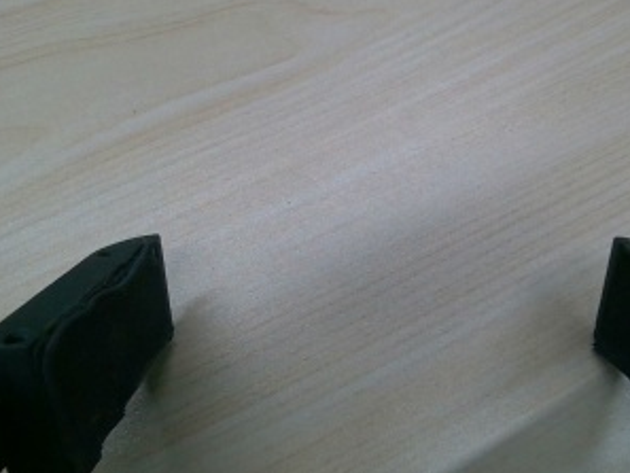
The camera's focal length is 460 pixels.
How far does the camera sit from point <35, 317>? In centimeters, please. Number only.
6.4
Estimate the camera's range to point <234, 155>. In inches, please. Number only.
4.9
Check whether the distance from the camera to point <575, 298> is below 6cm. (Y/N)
N
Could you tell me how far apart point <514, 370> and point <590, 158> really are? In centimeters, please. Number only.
6.2
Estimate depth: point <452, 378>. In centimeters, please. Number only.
9.9
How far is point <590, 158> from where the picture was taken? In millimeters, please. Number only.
119
